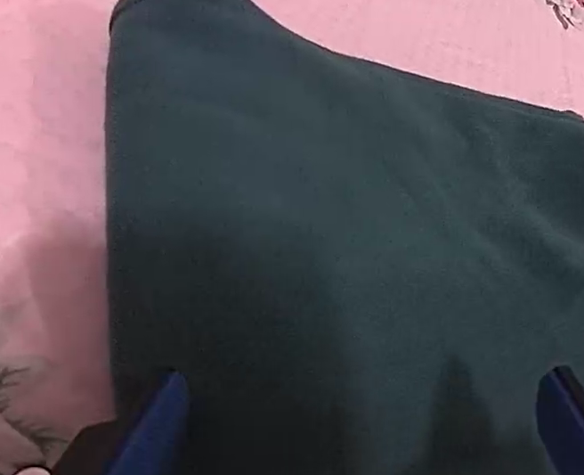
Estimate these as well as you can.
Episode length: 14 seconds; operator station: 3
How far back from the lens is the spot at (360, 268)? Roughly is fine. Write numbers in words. Sixteen centimetres.
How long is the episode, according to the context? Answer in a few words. 14 seconds
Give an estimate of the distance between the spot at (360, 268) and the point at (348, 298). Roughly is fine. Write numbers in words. One centimetre.
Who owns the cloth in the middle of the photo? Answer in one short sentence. The photo can't tell me who owns it.
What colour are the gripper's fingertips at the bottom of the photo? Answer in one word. Blue
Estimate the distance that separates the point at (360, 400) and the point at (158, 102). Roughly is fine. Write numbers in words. Ten centimetres.
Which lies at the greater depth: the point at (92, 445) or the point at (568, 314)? The point at (568, 314).
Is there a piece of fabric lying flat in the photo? Yes, there is.
